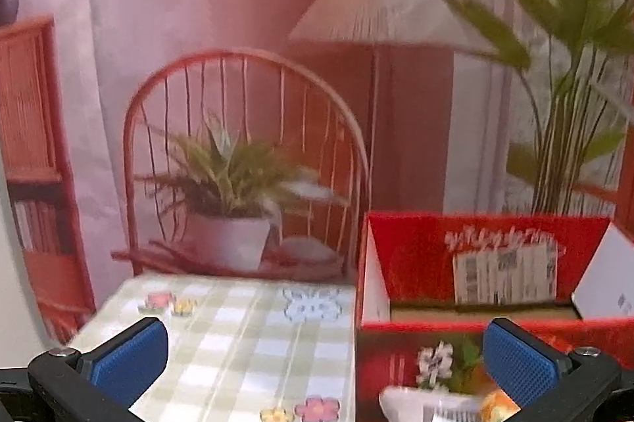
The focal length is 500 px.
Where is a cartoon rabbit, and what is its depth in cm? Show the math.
Pixel: (316, 303)
Edges: (287, 305), (338, 302)
Size in the image = √((338 - 287)² + (305 - 302)²) = 51 px
Real size ≈ 6.3 cm
Depth = focal length · real size / size in the image = 500 · 6.3 / 51 = 61.8 cm
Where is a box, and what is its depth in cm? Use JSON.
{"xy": [615, 300], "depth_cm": 45.5}
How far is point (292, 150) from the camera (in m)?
0.687
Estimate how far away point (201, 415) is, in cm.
41.6
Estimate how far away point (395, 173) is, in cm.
68.6
